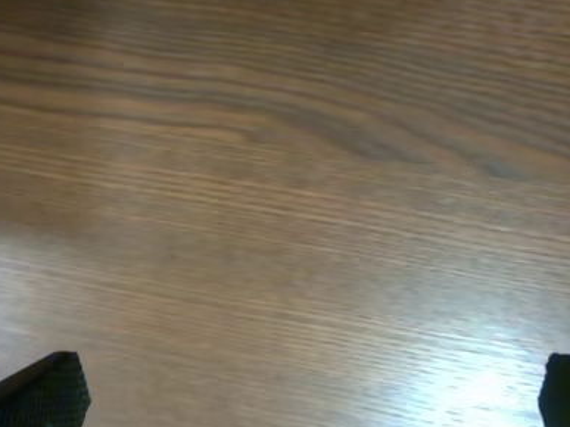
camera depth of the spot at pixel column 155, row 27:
0.185 m
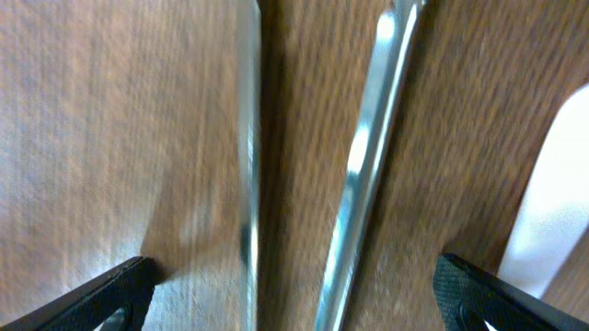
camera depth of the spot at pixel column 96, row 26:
0.075 m
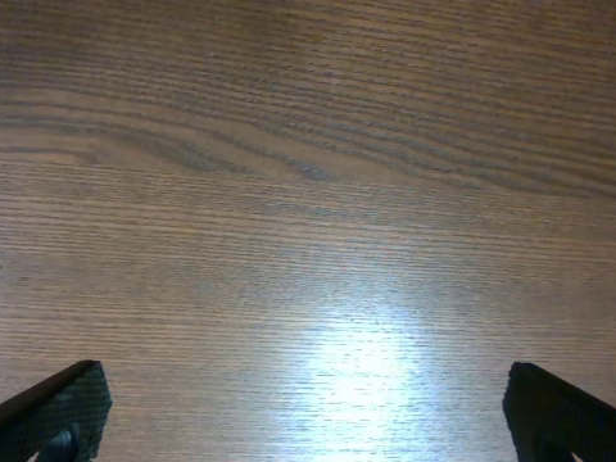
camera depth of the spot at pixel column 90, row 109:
0.167 m
